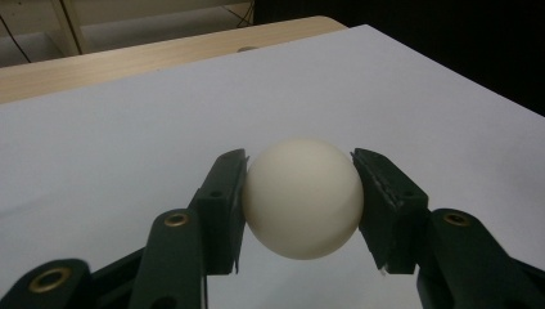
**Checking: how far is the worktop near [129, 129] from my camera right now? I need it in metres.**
0.247 m

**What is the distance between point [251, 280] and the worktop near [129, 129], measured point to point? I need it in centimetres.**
16.9 cm

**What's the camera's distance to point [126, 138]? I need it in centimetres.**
23.9 cm

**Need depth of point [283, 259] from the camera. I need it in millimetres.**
189 mm

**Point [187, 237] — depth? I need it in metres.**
0.065 m

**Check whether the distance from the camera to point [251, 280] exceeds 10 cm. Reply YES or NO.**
YES

